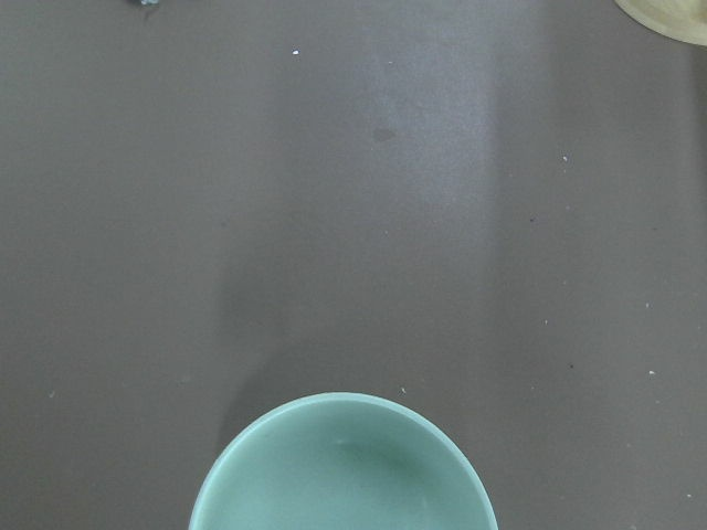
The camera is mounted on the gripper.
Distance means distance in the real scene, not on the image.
Input: How much is the distance from the spot at pixel column 666, row 112 to the spot at pixel column 628, row 336? No need to be exact.
Output: 141 millimeters
Input: How much is the distance from the spot at pixel column 630, row 197 to the spot at pixel column 574, row 158? No need to be exact.
Output: 39 millimeters
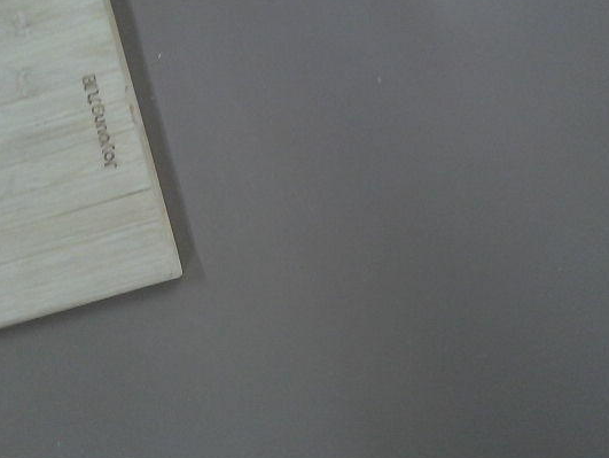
Input: How much is the distance from the spot at pixel column 584, row 8 to the spot at pixel column 271, row 157? No need to be exact.
Output: 242 millimeters
Input: How much is the distance from the spot at pixel column 36, row 365 to the spot at pixel column 602, row 265? No need to be exact.
Output: 401 millimeters
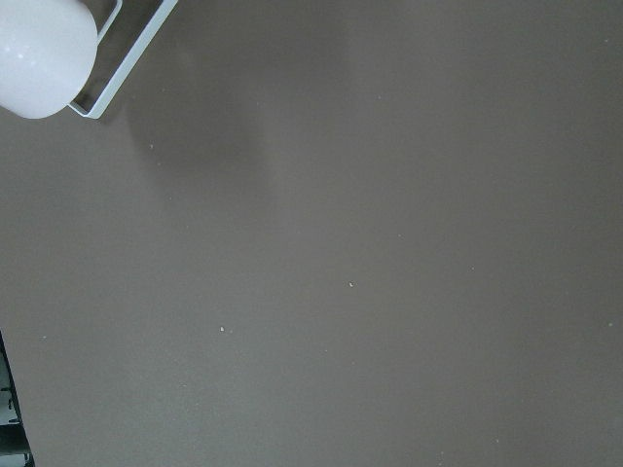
Input: How much is the distance from the spot at pixel column 166, row 366 to the spot at pixel column 530, row 196? No need to be exact.
Output: 311 millimeters
Input: How much is the distance from the spot at pixel column 558, row 229 to the spot at pixel column 322, row 403? No need to be exact.
Output: 223 millimeters
